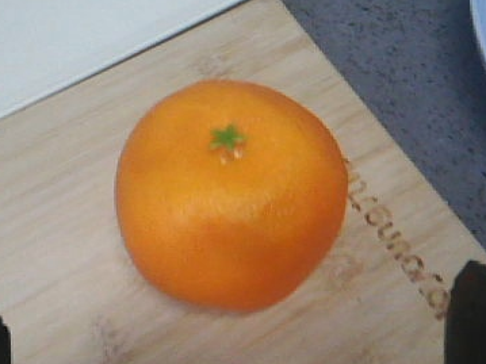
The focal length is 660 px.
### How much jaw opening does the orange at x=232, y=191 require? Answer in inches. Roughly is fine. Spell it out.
Three inches

